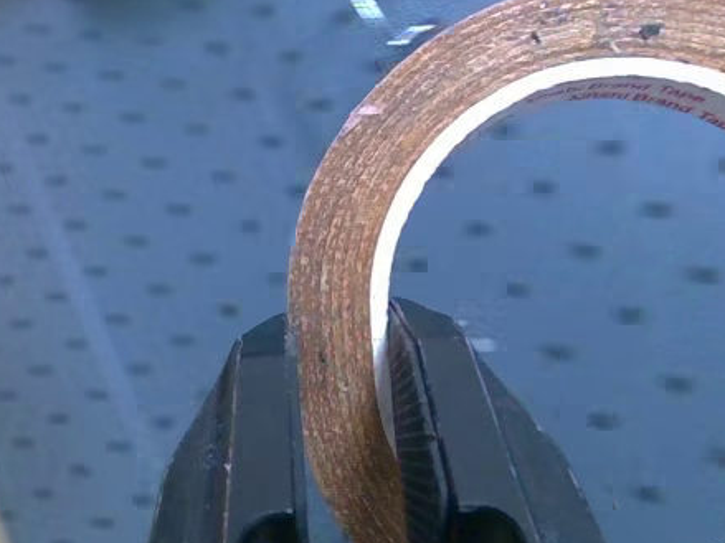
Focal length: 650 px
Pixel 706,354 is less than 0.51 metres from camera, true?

Yes

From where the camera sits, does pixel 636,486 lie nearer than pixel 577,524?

No

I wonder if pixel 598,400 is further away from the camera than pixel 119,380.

No

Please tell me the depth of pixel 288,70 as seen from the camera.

It's about 0.247 metres away.

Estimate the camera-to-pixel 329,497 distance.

Approximately 0.095 metres.

